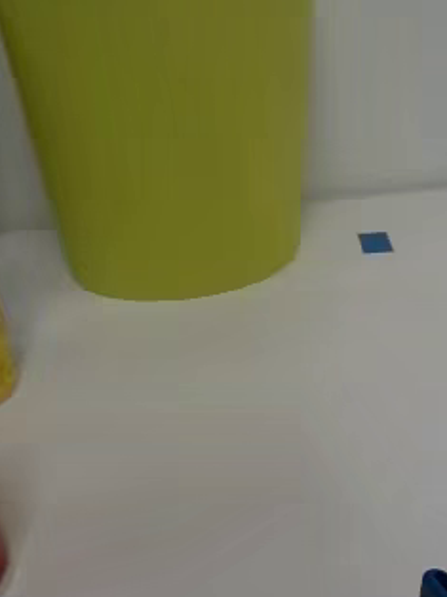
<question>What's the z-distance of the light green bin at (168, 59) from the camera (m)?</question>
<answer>0.396 meters.</answer>
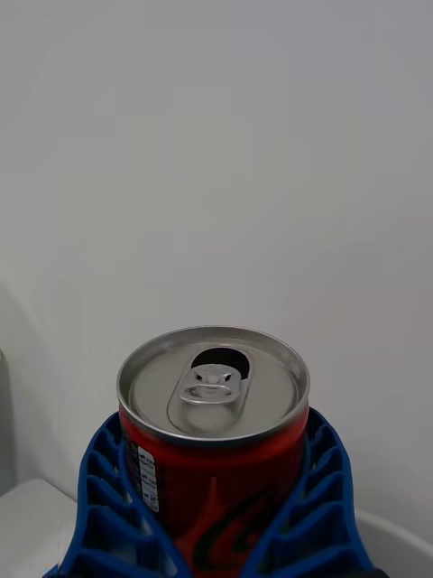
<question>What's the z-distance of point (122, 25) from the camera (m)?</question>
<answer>0.300 meters.</answer>
